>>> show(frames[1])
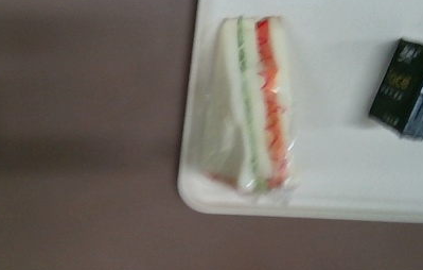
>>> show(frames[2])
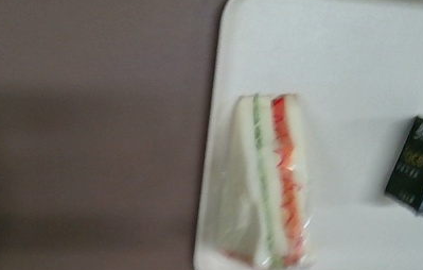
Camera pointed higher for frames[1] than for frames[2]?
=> No
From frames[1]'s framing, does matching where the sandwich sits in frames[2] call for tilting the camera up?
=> Yes
